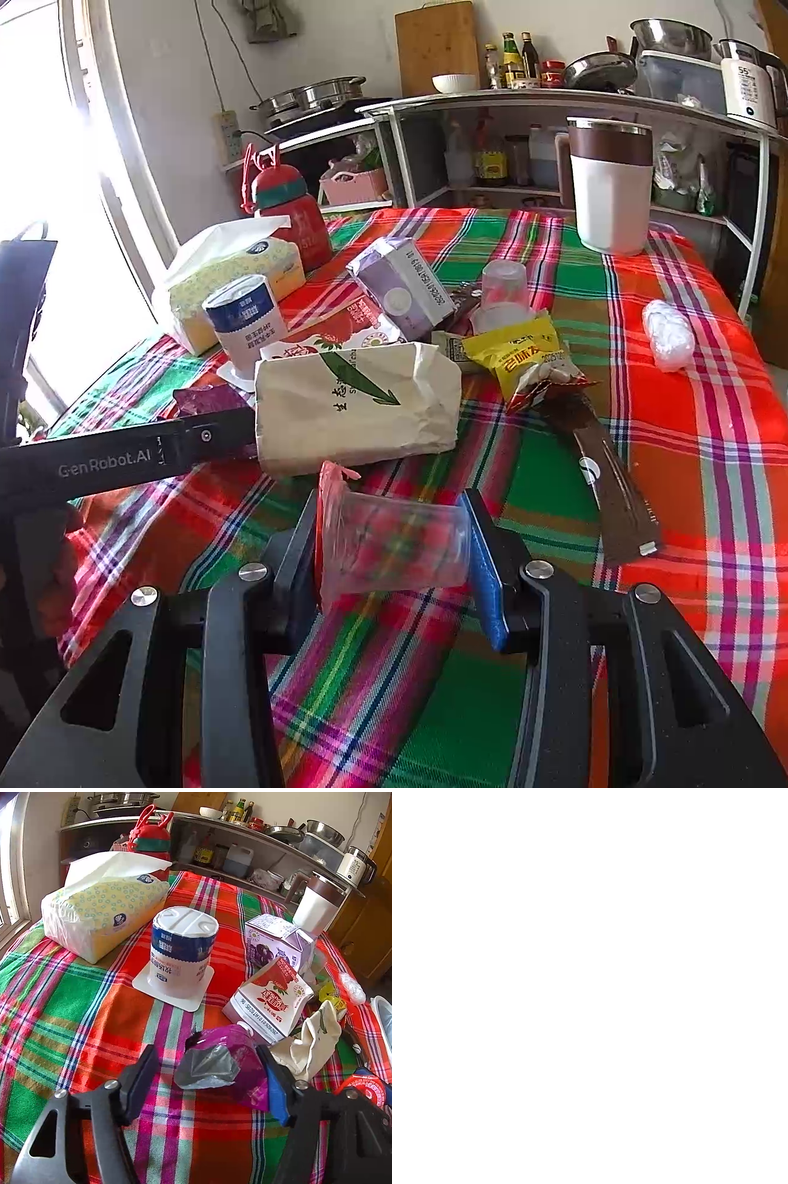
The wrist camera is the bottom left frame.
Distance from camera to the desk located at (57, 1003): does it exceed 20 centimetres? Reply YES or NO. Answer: NO.
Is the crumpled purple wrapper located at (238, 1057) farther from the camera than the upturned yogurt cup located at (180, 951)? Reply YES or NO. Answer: NO.
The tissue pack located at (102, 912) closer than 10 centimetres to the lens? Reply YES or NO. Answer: NO.
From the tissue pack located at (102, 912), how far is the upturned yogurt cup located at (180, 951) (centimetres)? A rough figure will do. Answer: Best guess: 9 centimetres.
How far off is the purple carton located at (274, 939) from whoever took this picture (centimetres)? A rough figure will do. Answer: 16 centimetres, roughly.
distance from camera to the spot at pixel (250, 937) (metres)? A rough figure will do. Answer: 0.19 metres, roughly.
